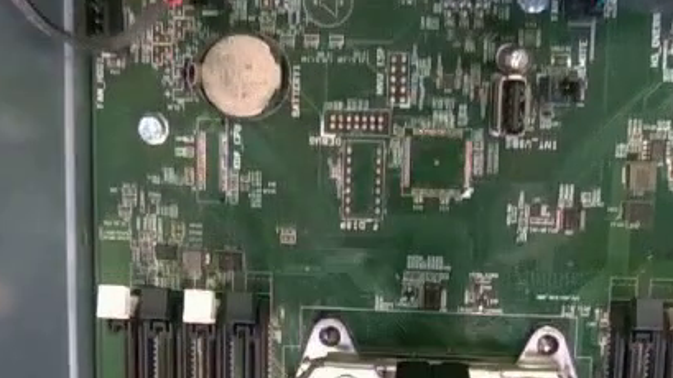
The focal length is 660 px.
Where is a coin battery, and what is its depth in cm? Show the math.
Position in the image: (242, 76)
Edge pixels: (213, 104), (271, 46)
Size in pixels = sqrt((271 - 213)**2 + (104 - 46)**2) = 82 px
Physical size ~ 2.0 cm
Depth = focal length * physical size / size in pixels = 660 * 2.0 / 82 = 16.1 cm
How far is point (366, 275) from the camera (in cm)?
16.7
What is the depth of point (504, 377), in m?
0.162
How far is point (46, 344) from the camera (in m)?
0.153
